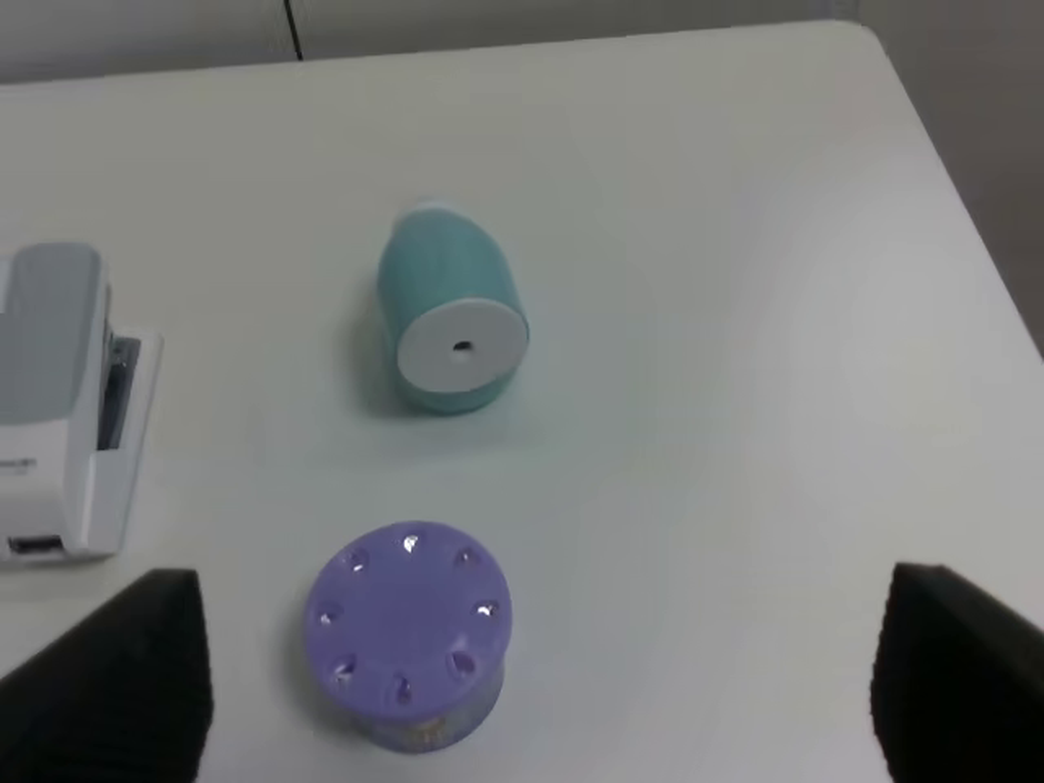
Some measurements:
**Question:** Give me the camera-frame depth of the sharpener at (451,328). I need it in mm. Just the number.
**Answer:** 418

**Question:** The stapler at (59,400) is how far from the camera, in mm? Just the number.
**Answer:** 408

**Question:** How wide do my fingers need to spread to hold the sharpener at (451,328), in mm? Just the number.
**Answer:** 60

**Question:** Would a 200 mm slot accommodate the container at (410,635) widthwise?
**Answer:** Yes.

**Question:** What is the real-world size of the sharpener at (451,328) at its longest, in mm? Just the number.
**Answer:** 98

